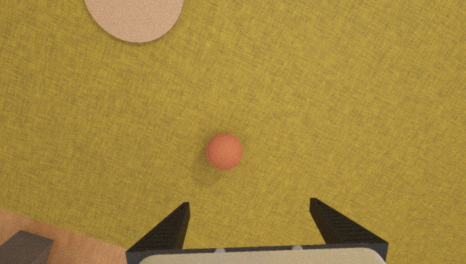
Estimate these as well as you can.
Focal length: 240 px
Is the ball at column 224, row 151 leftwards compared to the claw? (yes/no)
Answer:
Yes.
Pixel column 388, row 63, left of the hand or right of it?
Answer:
right
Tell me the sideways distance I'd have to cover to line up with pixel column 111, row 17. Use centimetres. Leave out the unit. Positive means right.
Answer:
-14
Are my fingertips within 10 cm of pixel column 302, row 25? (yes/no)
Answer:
No.
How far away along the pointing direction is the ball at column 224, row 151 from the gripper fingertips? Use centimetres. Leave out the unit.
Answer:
10
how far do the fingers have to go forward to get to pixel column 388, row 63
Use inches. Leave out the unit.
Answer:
6
